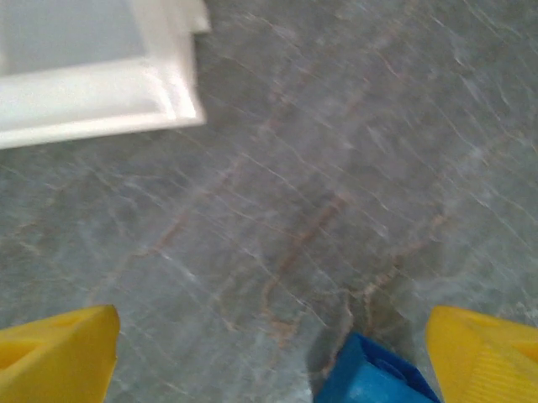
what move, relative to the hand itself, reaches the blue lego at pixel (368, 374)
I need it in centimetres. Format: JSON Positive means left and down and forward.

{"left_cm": -3.4, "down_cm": 3.3, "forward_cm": 0.8}

